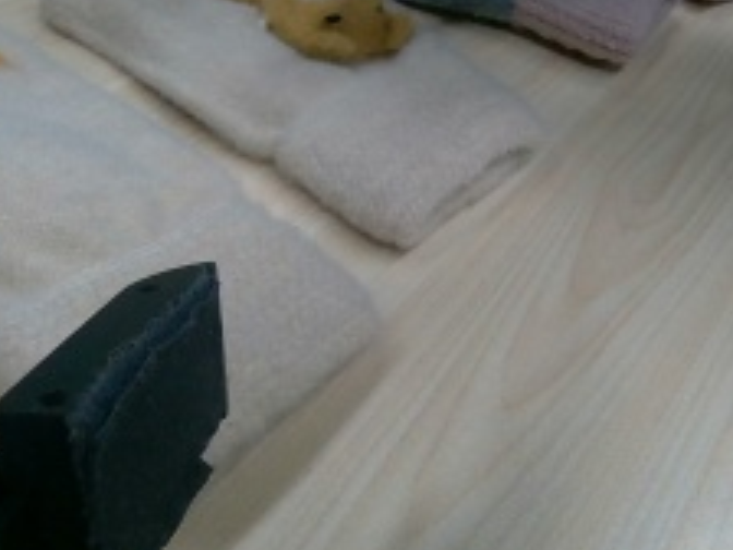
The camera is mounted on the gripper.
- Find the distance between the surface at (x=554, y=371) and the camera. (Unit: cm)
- Estimated at 17.8 cm.
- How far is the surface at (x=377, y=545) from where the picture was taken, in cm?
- About 14.7 cm from the camera.
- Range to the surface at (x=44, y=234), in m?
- Roughly 0.162 m from the viewpoint.
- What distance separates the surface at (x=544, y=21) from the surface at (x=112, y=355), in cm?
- Best guess: 23.6 cm.
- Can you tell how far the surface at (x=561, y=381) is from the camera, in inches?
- The depth is 6.9 in.
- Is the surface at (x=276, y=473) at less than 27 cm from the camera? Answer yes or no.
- yes
